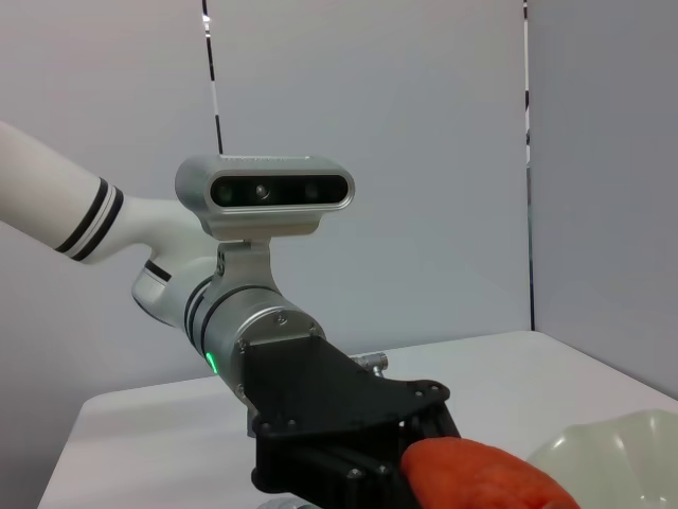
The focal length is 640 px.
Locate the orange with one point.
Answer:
(482,477)

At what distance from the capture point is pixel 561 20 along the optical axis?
764 mm

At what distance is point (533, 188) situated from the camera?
87.0 cm

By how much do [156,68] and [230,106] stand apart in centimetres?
9.5

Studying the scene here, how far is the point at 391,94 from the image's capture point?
0.826m

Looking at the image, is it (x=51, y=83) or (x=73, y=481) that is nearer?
(x=73, y=481)

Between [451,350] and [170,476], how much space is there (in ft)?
1.357

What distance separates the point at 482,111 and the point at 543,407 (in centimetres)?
39.8

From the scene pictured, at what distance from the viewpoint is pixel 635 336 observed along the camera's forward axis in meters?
0.706

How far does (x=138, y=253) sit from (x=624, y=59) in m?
0.594

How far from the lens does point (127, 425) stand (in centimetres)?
68.2

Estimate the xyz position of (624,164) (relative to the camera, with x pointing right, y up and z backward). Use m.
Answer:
(0.296, 0.097, -0.689)

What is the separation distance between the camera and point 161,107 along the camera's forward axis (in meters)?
0.777

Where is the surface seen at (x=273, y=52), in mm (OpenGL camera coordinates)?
(-89, 250, -791)

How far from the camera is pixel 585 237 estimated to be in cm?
77.2

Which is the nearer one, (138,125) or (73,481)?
(73,481)

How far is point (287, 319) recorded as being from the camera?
0.324m

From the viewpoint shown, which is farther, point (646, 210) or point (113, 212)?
point (646, 210)
